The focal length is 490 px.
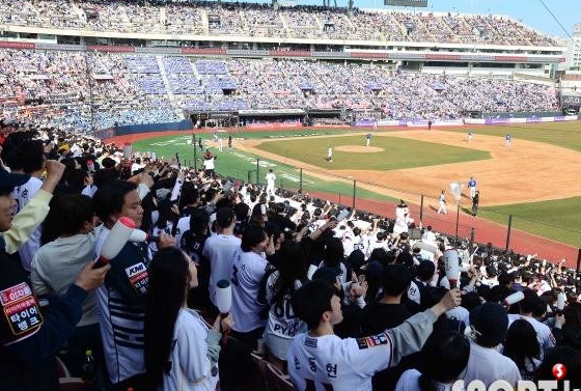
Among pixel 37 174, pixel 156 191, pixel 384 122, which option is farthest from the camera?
pixel 384 122

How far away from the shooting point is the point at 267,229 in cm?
722

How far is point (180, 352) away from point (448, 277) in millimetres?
2584

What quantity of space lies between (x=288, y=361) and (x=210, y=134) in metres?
49.4

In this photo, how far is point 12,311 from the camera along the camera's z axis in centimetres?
280

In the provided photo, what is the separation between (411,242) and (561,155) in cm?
3316

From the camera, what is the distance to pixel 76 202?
4.38 metres

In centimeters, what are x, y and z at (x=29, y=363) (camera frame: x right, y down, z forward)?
(-153, 99, 293)

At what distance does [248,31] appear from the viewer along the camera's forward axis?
72638mm

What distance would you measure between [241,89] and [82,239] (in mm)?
60428

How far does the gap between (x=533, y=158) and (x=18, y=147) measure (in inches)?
1636

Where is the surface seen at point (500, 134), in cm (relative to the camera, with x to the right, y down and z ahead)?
(2446, -713, 5629)

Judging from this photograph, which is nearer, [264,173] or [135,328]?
[135,328]

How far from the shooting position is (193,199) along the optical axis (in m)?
8.42

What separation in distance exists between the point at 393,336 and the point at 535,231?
845 inches

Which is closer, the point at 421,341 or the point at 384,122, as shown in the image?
the point at 421,341

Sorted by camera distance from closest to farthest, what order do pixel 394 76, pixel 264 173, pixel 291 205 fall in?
pixel 291 205 < pixel 264 173 < pixel 394 76

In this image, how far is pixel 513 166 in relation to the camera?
121 ft

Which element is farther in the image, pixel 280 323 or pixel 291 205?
pixel 291 205

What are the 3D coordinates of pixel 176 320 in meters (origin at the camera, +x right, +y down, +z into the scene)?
(-0.76, 0.84, 3.30)

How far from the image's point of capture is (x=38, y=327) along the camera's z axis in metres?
2.88

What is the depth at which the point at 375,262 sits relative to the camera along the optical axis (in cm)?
589

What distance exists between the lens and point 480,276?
12266mm
